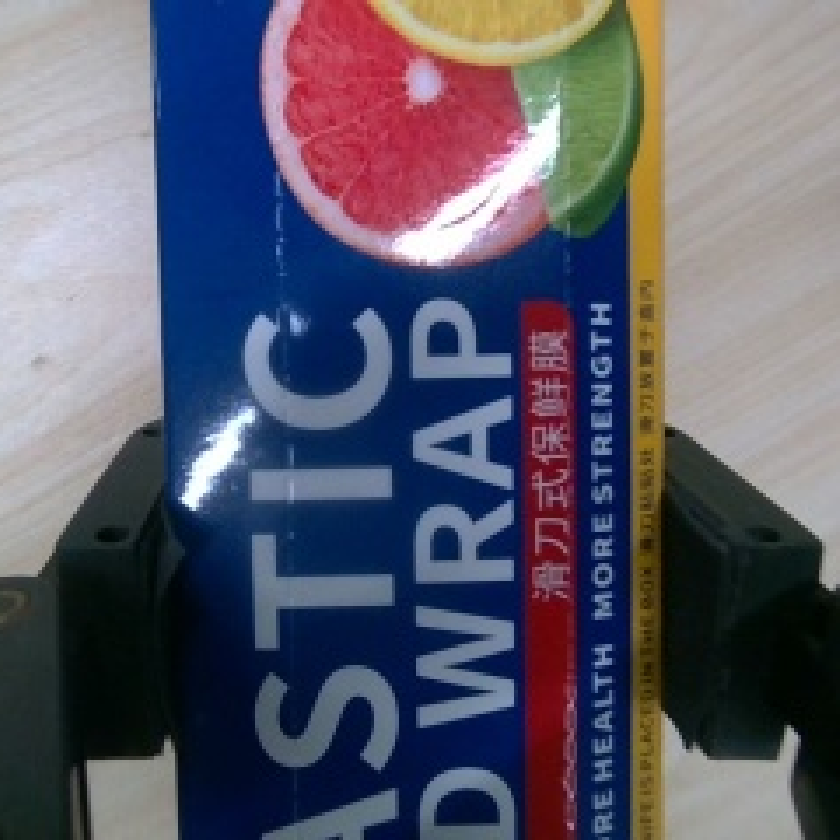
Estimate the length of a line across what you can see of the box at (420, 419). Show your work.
Real size ~ 5.3 cm
Opposite edges: (169, 419), (659, 419)
Apparent size = 659 - 169 = 490 px
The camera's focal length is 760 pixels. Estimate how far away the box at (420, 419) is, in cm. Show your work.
Distance from the camera = focal length * real size / apparent size = 760 * 5.3 / 490 = 8.2 cm
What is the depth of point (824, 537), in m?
0.190
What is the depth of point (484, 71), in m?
0.081
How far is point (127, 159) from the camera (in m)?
0.151
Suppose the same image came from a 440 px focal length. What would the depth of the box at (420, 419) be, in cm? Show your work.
Distance from the camera = focal length * real size / apparent size = 440 * 5.3 / 490 = 4.8 cm
